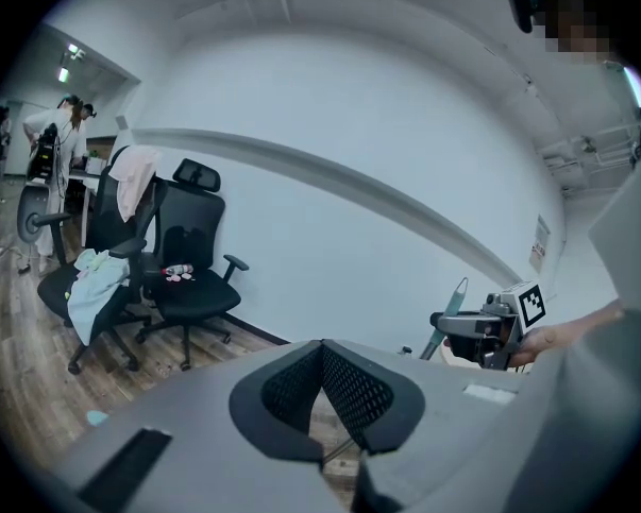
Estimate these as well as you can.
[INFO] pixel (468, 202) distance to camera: 35.8 inches
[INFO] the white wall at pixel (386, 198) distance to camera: 42.9 inches
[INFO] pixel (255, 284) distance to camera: 48.7 inches
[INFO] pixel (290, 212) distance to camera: 45.0 inches
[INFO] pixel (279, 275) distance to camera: 47.8 inches
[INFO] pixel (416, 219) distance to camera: 43.1 inches
